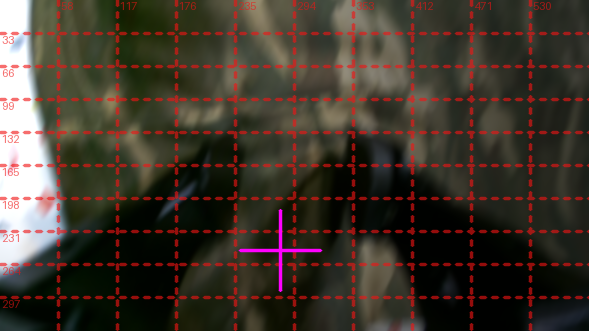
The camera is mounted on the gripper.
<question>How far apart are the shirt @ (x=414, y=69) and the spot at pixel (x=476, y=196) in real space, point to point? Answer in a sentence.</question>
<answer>Measured in 3D, the distance from the shirt @ (x=414, y=69) to the spot at pixel (x=476, y=196) is 76 millimeters.</answer>
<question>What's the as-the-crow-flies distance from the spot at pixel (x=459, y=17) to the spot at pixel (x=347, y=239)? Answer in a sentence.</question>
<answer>The vector from the spot at pixel (x=459, y=17) to the spot at pixel (x=347, y=239) has a length of 125 millimeters.</answer>
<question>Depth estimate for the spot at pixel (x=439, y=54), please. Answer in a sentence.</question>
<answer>The z-distance from the camera to the spot at pixel (x=439, y=54) is 128 millimeters.</answer>
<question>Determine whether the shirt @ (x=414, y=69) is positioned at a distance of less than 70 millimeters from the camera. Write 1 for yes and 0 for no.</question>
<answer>0</answer>
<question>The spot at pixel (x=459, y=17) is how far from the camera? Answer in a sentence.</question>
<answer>Relative to the camera, the spot at pixel (x=459, y=17) sits at a depth of 125 millimeters.</answer>
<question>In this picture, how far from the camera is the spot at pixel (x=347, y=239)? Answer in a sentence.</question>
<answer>From where the picture was taken, the spot at pixel (x=347, y=239) is about 124 millimeters away.</answer>
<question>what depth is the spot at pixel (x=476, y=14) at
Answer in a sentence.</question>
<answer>The image puts the spot at pixel (x=476, y=14) at a depth of 125 millimeters.</answer>
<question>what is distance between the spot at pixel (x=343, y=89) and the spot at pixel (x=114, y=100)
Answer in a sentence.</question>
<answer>The distance of the spot at pixel (x=343, y=89) from the spot at pixel (x=114, y=100) is about 105 millimeters.</answer>
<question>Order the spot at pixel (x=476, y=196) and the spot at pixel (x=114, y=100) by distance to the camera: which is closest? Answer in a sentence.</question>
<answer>Of the spot at pixel (x=476, y=196) and the spot at pixel (x=114, y=100), the shallower in depth is the spot at pixel (x=114, y=100).</answer>
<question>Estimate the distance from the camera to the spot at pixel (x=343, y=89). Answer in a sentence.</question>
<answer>The spot at pixel (x=343, y=89) has a depth from the camera of 122 millimeters.</answer>
